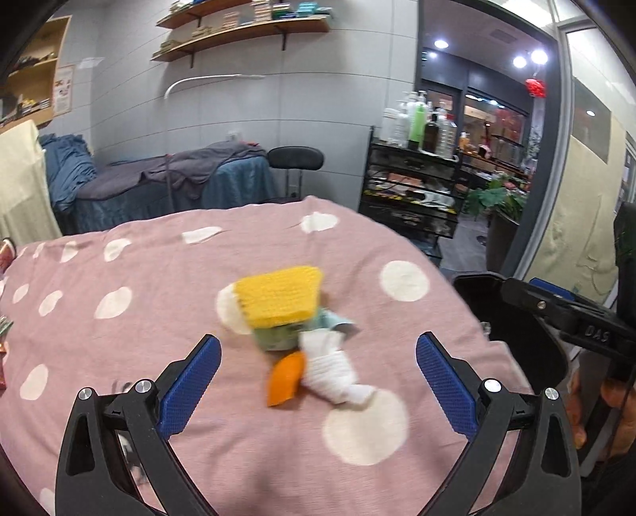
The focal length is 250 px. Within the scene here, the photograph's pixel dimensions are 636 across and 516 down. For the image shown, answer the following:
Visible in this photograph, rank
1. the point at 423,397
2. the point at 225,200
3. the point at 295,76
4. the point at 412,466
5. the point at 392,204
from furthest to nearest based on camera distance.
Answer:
1. the point at 295,76
2. the point at 225,200
3. the point at 392,204
4. the point at 423,397
5. the point at 412,466

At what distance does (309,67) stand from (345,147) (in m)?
0.533

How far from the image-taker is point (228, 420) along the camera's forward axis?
0.483 feet

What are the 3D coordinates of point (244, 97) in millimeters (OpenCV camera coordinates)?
(-452, -1022, 1167)

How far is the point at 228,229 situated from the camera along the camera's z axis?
0.379 meters

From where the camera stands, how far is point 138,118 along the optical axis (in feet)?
4.314

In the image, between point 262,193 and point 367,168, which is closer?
point 367,168

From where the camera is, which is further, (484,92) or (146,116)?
(484,92)

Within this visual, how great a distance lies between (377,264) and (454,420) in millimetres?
253

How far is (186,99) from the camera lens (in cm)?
120.3

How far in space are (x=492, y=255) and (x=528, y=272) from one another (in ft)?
1.877

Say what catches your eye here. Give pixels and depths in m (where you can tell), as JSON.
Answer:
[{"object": "white crumpled tissue", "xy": [334, 369], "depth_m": 0.187}, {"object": "yellow foam net", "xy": [278, 294]}, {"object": "pale green wrapper", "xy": [278, 337], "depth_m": 0.229}]

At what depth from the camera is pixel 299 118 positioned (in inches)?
46.98

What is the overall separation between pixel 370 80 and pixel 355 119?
25.1 cm

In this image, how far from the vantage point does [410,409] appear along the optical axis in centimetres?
15.4

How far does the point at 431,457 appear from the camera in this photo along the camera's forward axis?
113 mm

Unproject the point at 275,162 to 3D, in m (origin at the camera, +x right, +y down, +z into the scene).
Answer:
(-0.240, -0.566, 1.238)

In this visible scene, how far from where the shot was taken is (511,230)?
4.865 feet
